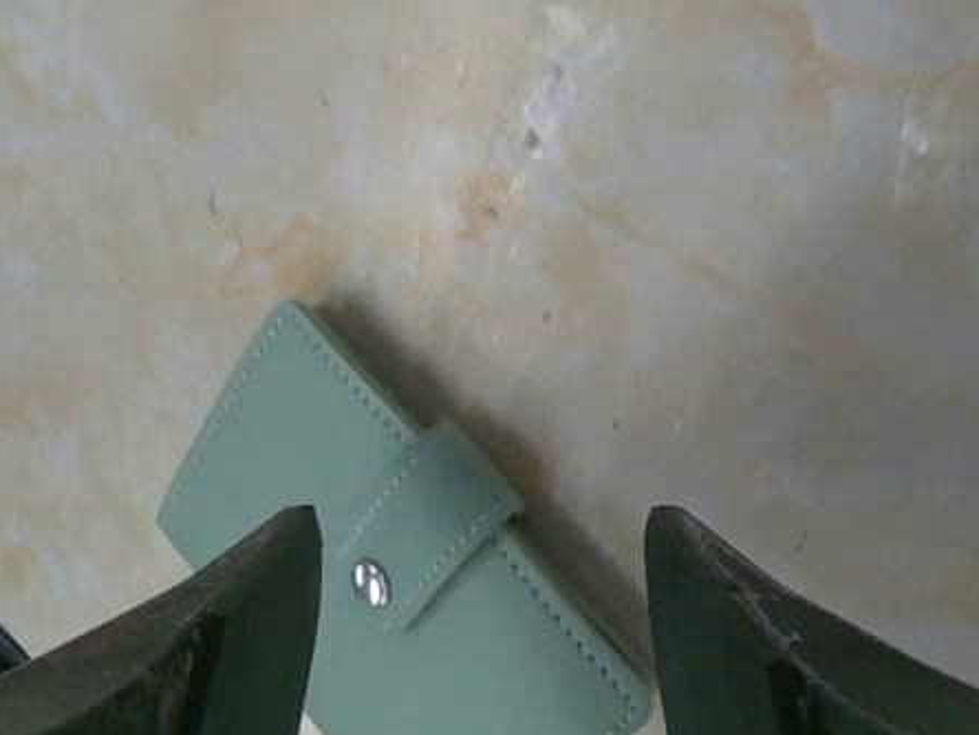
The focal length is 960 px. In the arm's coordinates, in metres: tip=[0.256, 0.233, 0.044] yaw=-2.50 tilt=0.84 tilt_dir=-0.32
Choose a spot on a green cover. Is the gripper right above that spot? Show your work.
Green cover: pixel (477, 696)
Going straight down, the gripper lands at: (577, 477)
Error right in the picture ≈ -0.013 m
Error up in the picture ≈ -0.043 m
Picture right, in the arm's axes = (cos(yaw), sin(yaw)) = (cos(-2.50), sin(-2.50)) = (-0.801, -0.598)
Picture up, in the arm's axes = (-sin(yaw), cos(yaw)) = (0.598, -0.801)
Move = error right × picture right + error up × picture up = -0.013 × (-0.801, -0.598) + (-0.043) × (0.598, -0.801) = (-0.015, 0.042) m
New position = tip + move = (0.256, 0.233) + (-0.015, 0.042) = (0.241, 0.275) m
Length of the move = √((-0.015)² + 0.042²) = 0.045 m
Lined up (within 0.02 m)? 0.045 ≥ 0.02, so no
